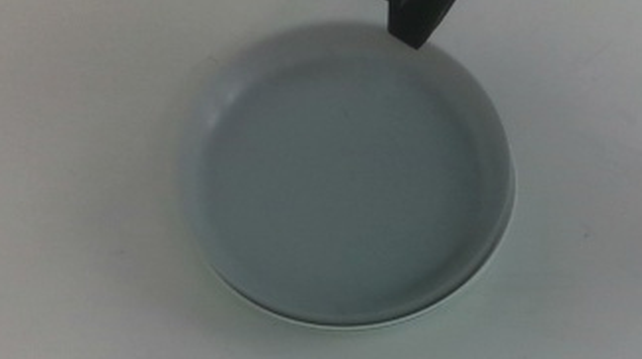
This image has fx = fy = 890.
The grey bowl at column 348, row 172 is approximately 0.190 meters in width.
